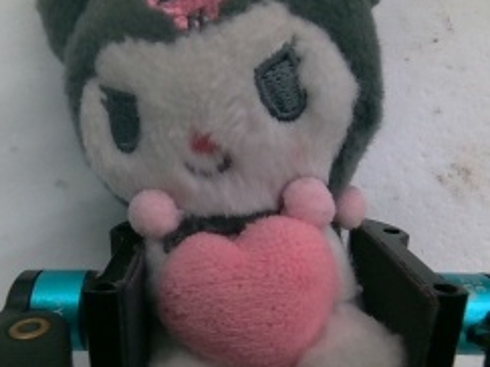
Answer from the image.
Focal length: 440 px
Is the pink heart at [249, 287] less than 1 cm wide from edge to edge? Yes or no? no
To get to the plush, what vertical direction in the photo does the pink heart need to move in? up
